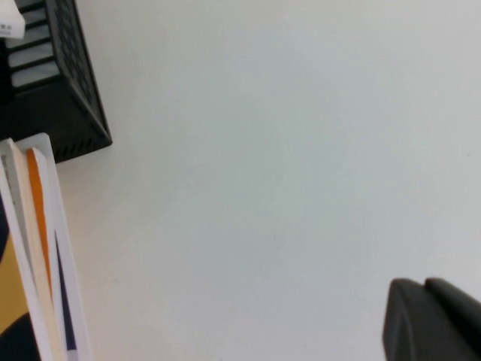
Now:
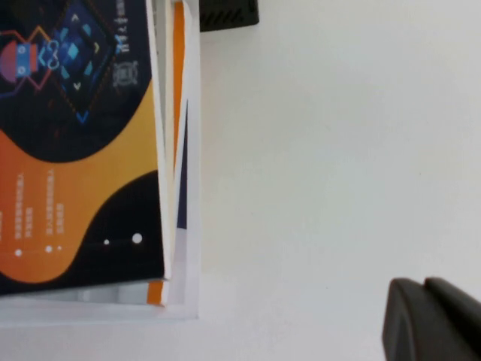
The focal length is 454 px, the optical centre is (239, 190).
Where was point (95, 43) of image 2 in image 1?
out of view
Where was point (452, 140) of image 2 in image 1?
[291, 205]
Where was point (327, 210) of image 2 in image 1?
[205, 291]
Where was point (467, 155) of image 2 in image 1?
[305, 214]
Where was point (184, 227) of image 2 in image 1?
[74, 348]
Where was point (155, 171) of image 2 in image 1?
[26, 314]
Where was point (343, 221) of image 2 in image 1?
[220, 297]
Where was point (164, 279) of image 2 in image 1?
out of view
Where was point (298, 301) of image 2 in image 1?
out of view
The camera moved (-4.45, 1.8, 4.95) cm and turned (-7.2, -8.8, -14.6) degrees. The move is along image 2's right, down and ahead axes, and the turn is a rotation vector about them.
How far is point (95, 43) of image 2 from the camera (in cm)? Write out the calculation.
In image 1: out of view, so can't triangulate
Depth by eye ≈ 25.0 cm
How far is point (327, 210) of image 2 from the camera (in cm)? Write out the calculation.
In image 1: (205, 291)
Lens distortion: small
With the camera's turn undone = (205, 291) rotated by (7.2, 8.8, 14.6) degrees = (257, 230)
Shift in x = 257 - 327 = -70 px
Pixels from centre = 257 - 239 = 18 px
Depth = (focal length * move right - pixels from centre * move ahead) / shift = (454 * (-4.45) - 18 * 4.95) / (-70) = (-2020.3 - 89.1) / (-70) = -2109.4 / (-70) = 30.1 cm
